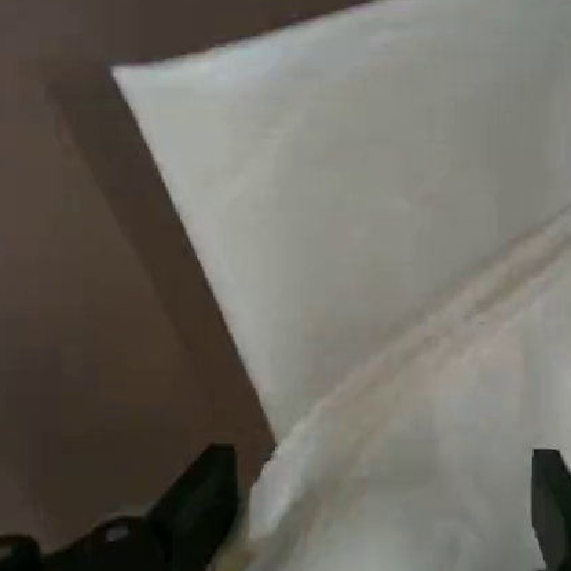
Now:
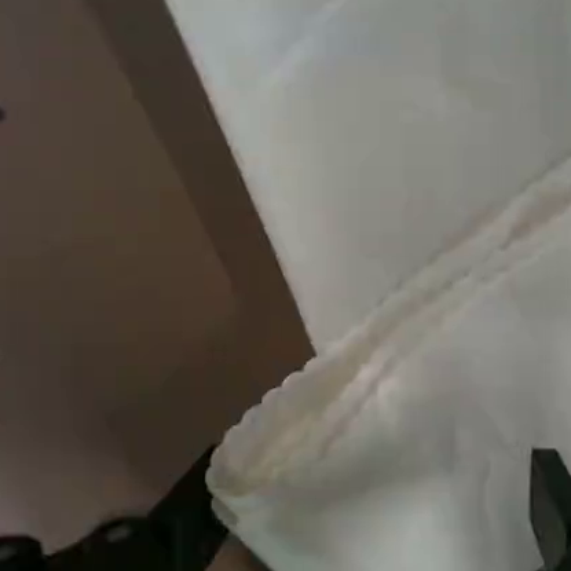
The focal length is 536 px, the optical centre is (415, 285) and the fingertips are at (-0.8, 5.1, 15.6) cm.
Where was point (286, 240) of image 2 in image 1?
[248, 333]
